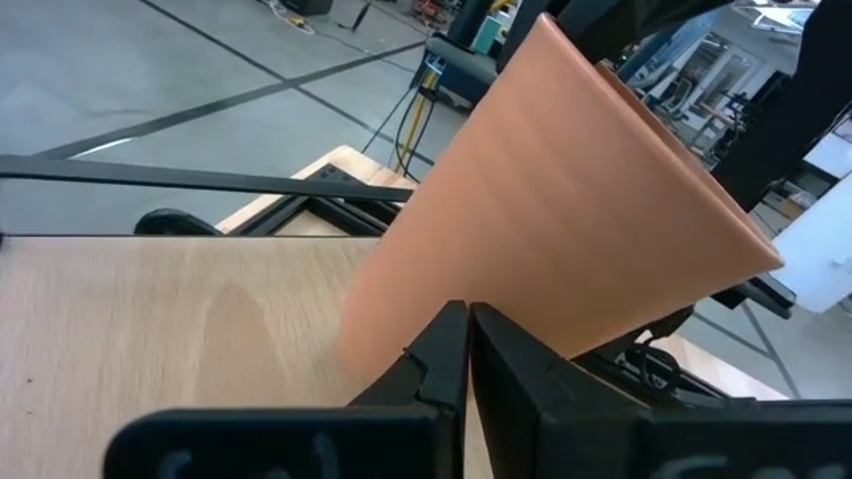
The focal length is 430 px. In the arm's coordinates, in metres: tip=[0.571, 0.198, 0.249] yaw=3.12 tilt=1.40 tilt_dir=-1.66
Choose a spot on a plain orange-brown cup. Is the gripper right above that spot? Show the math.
Plain orange-brown cup: pixel (569, 221)
Going straight down, the gripper lands at: (469, 319)
Error right in the image ~ 0.007 m
Error up in the image ~ -0.001 m
Image right, in the arm's axes = (cos(yaw), sin(yaw)) = (cos(3.12), sin(3.12)) = (-1.000, 0.022)
Image up, in the arm's axes = (-sin(yaw), cos(yaw)) = (-0.022, -1.000)
Move = error right * image right + error up * image up = 0.007 * (-1.000, 0.022) + (-0.001) * (-0.022, -1.000) = (-0.007, 0.001) m
Goal = tip + move = (0.571, 0.198) + (-0.007, 0.001) = (0.564, 0.199) m
Distance to move = sqrt((-0.007)**2 + 0.001**2) = 0.007 m
Lined up (within 0.02 m)? 0.007 < 0.02, so yes
